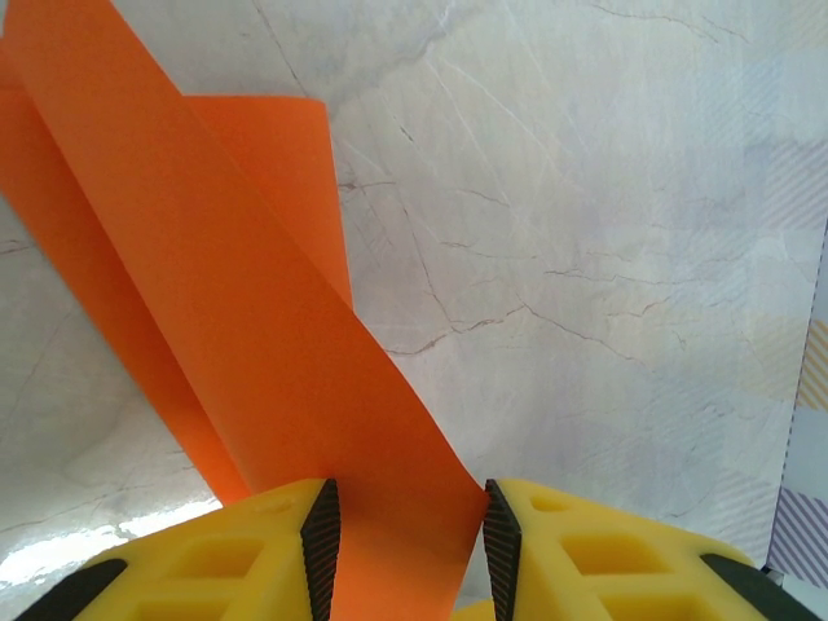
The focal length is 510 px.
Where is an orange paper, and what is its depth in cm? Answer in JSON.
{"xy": [185, 216], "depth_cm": 9.1}
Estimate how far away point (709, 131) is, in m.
0.259
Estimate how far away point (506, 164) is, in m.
0.166
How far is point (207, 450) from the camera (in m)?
0.113
